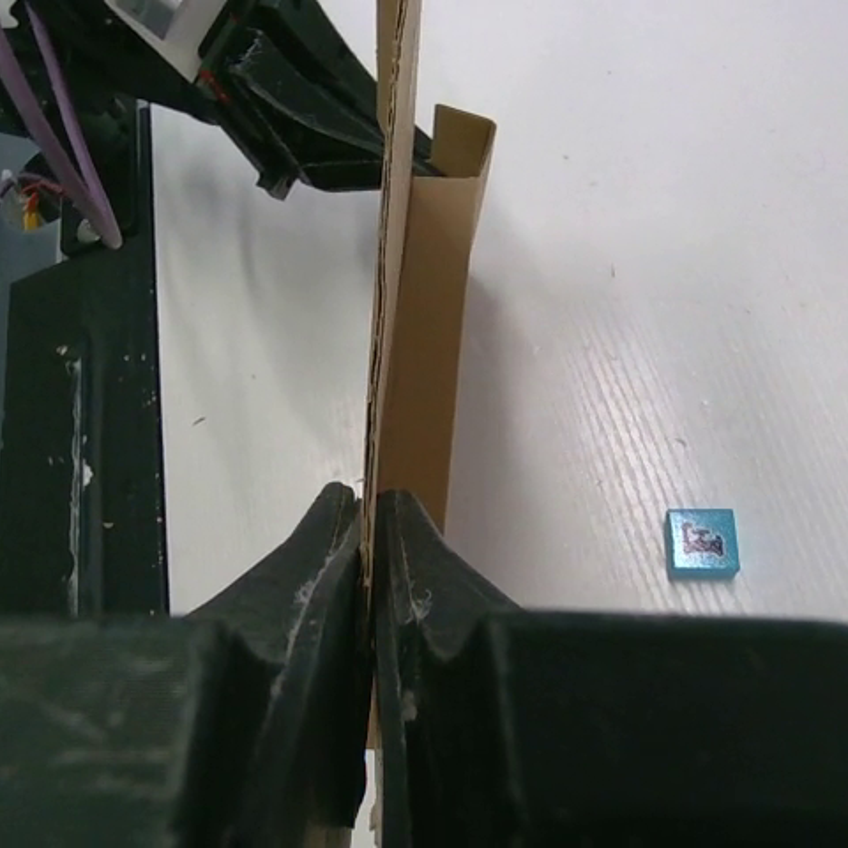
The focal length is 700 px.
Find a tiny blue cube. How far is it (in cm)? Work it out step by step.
Position in the image: (700, 537)
Opposite edges: (703, 509), (703, 578)
Size in pixels = 578 − 509 = 69 px
Actual size ≈ 3.1 cm
Depth = focal length × actual size / size in pixels = 700 × 3.1 / 69 = 31.4 cm
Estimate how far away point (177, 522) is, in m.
0.432
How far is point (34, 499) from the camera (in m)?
0.473
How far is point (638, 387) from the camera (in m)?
0.367
